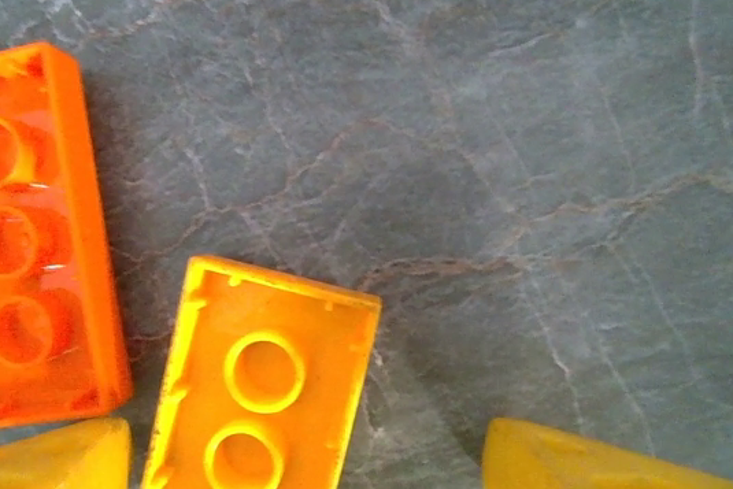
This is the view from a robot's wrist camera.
Operator: Is the x-value of the upturned orange brick at pixel [7, 234] larger than that of the upturned yellow brick at pixel [254, 419] in the image?
Robot: No.
Operator: If rows were numbered upward starting from the bottom edge, which of the upturned yellow brick at pixel [254, 419] or the upturned orange brick at pixel [7, 234] would be in a lower-numbered row?
Robot: The upturned yellow brick.
Operator: Quick one: tapping the upturned yellow brick at pixel [254, 419] to move it farther from the upturned orange brick at pixel [7, 234]. left or right side, as seen in the image?
Robot: Left.
Operator: If the photo is rotated 90 degrees clockwise, which ends up farther right: the upturned orange brick at pixel [7, 234] or the upturned yellow brick at pixel [254, 419]?
Robot: The upturned orange brick.
